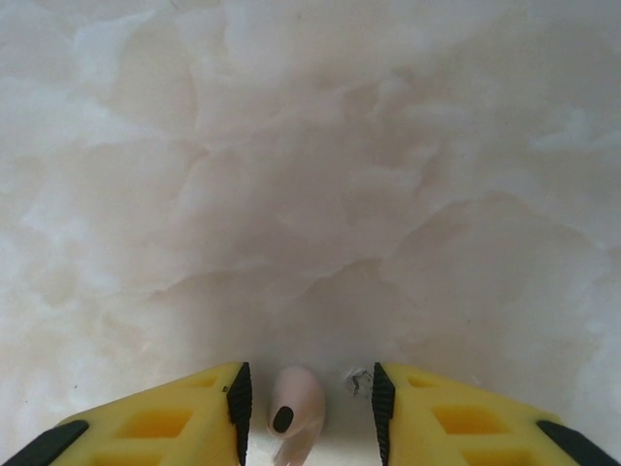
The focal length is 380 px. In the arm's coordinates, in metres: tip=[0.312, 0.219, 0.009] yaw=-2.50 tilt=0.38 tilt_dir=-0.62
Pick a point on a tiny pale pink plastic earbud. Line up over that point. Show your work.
Tiny pale pink plastic earbud: at (298, 398)
Going straight down, the gripper lands at: (313, 381)
Error right in the image ≈ -0.003 m
Error up in the image ≈ -0.002 m
Image right, in the arm's axes = (cos(yaw), sin(yaw)) = (cos(-2.50), sin(-2.50)) = (-0.801, -0.598)
Image up, in the arm's axes = (-sin(yaw), cos(yaw)) = (0.598, -0.801)
Move = error right · image right + error up · image up = -0.003 · (-0.801, -0.598) + (-0.002) · (0.598, -0.801) = (0.001, 0.003) m
New position = tip + move = (0.312, 0.219) + (0.001, 0.003) = (0.313, 0.222) m
Distance to move = √(0.001² + 0.003²) = 0.003 m
Lined up already (within 0.02 m)? 0.003 < 0.02, so yes
